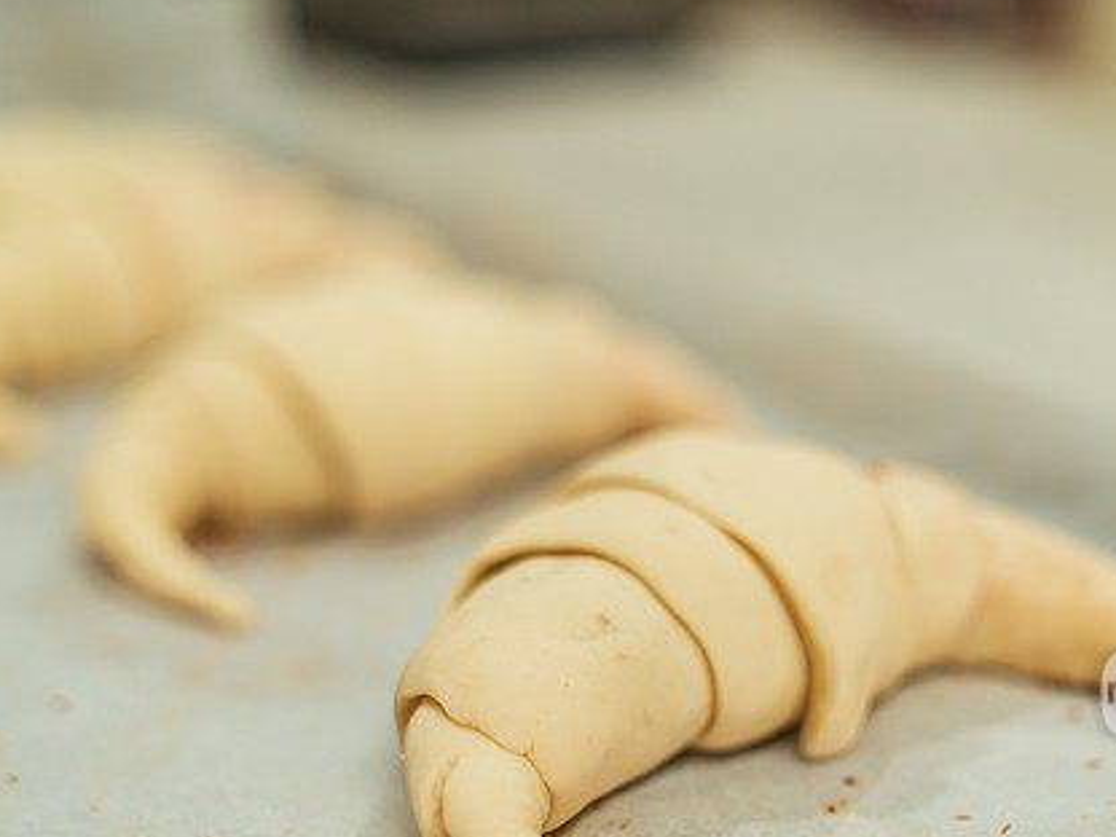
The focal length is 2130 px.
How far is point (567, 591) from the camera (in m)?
0.276
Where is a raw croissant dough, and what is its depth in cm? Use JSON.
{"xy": [736, 650], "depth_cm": 27.5}
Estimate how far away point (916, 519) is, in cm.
29.3
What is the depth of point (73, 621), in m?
0.335
